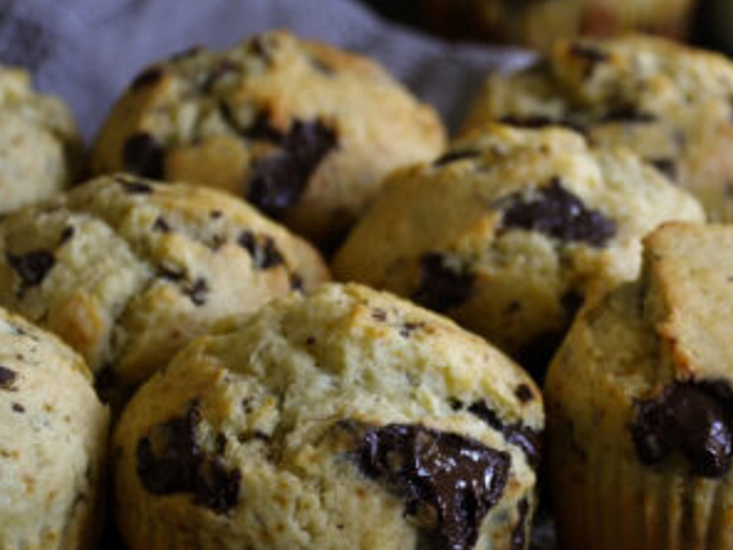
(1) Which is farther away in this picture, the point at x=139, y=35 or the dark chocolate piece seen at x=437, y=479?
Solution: point at x=139, y=35
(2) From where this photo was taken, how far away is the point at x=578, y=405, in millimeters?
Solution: 558
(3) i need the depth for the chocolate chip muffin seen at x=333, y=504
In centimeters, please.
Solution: 52.9
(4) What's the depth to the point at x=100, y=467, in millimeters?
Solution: 548
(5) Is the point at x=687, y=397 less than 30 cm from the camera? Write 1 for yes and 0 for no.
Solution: 0
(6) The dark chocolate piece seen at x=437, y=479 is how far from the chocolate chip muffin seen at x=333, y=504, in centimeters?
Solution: 1.8
